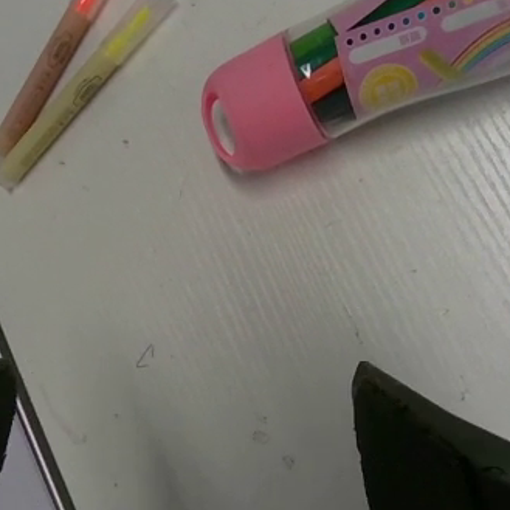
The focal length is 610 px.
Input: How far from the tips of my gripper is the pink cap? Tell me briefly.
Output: The distance separating the pink cap from the fingertips is 4.3 inches.
